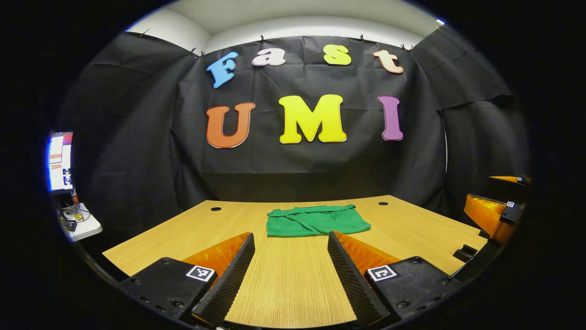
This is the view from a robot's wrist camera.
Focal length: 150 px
Tell me the distance from the camera to the table near (183, 231). [millimeters]
around 340 mm
Can you see whether the spot at pixel (205, 96) or the spot at pixel (362, 217) is farther from the camera?
the spot at pixel (205, 96)
Quick check: how far is the table near (183, 231) from the green shirt near (316, 221)? [millimeters]
around 461 mm
I'm checking: the spot at pixel (334, 205) further than 1000 mm from the camera? (Y/N)
N
Would you say the green shirt near (316, 221) lies more than 200 mm from where the camera is? (Y/N)
Y
please estimate depth for the spot at pixel (225, 108)
[millimeters]
around 705 mm
